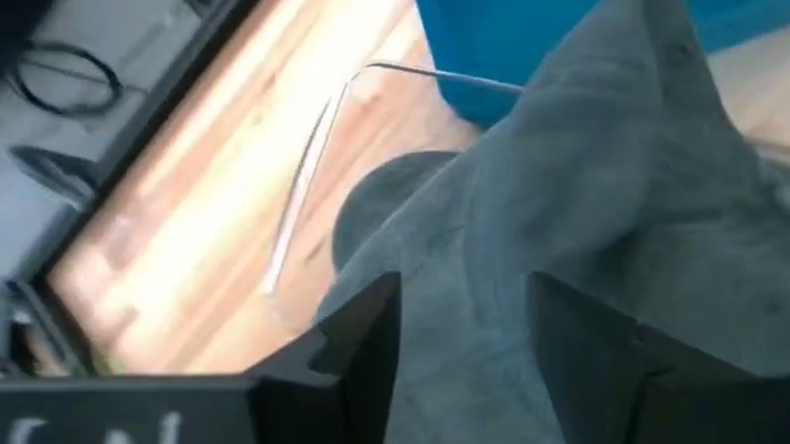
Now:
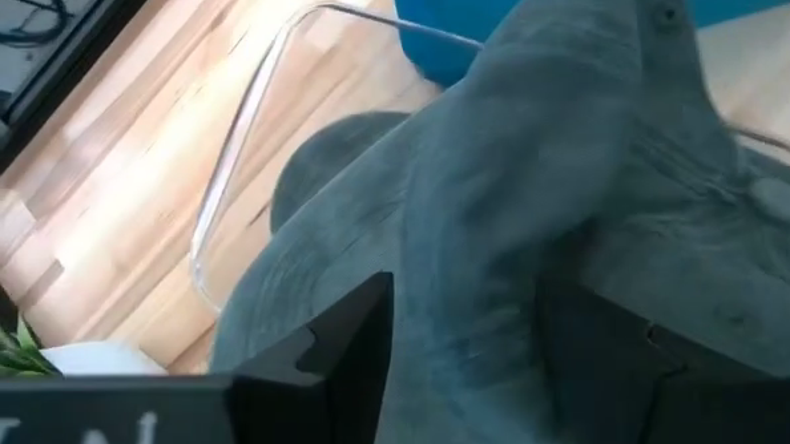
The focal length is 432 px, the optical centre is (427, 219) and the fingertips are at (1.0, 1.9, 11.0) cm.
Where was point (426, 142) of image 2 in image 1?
[479, 175]
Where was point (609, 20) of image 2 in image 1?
[629, 61]
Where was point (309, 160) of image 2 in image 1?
[364, 199]
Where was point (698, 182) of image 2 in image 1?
[725, 192]
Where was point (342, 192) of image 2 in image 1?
[405, 223]
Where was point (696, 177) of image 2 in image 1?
[722, 188]
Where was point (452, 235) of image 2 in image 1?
[511, 252]
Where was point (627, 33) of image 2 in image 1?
[646, 71]
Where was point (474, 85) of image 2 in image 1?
[520, 124]
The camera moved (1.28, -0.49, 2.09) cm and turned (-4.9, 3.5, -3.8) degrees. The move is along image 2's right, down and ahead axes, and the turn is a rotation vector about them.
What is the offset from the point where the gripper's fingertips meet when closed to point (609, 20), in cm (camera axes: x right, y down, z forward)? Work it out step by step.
In image 1: (629, 61)
Lens distortion: small, but there's too little parallax to triangulate reliably
Depth by eye ~ 11.5 cm
Right of the camera = (x - centre x) * depth / focal length = (609 - 427) * 11.5 / 432 = 4.8 cm
Down from the camera = (y - centre y) * depth / focal length = (20 - 219) * 11.5 / 432 = -5.3 cm
From the fingertips = (right, down, depth) - fingertips = (4.8, -5.3, 11.5) - (1.0, 1.9, 11.0) = (3.8, -7.2, 0.5) cm
Between the fingers? no
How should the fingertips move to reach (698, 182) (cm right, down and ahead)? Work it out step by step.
In image 1: (725, 192)
Lens distortion: small
Without the rotation = (725, 192) rotated by (4.9, -3.5, 3.8) degrees = (692, 175)
Shift in y = 175 - 182 = -7 px, too small to triangulate
Depth by eye ~ 13.6 cm
Right of the camera = (x - centre x) * depth / focal length = (698 - 427) * 13.6 / 432 = 8.5 cm
Down from the camera = (y - centre y) * depth / focal length = (182 - 219) * 13.6 / 432 = -1.2 cm
From the fingertips = (right, down, depth) - fingertips = (8.5, -1.2, 13.6) - (1.0, 1.9, 11.0) = (7.5, -3.1, 2.6) cm
Between the fingers? no
